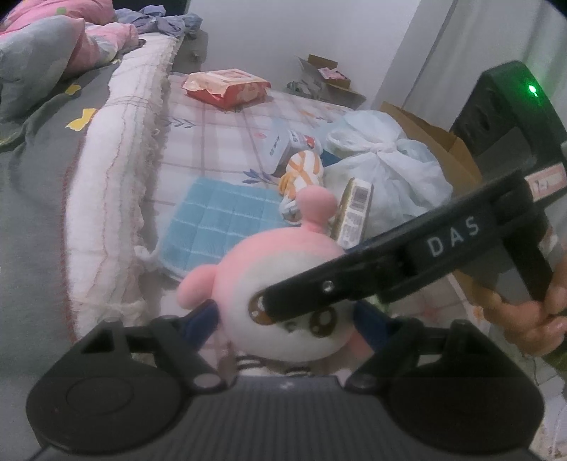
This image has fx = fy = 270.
The pink plush toy @ (x=260, y=254) sits 13.2cm from the camera.
The depth of the point at (x=226, y=241) is 21.9cm.
The point at (x=308, y=173) and the blue towel @ (x=219, y=220) differ in depth, and the closer of them is the blue towel @ (x=219, y=220).
Relative to the camera, the bed @ (x=212, y=149) sits at a depth of 33.9cm.
In this image, the depth of the point at (x=428, y=86) is roughly 141.4cm.
The point at (x=89, y=90) sits 29.3cm from the camera.
Straight-line distance, the bed @ (x=212, y=149) to the blue towel @ (x=219, y=220): 15.8cm.
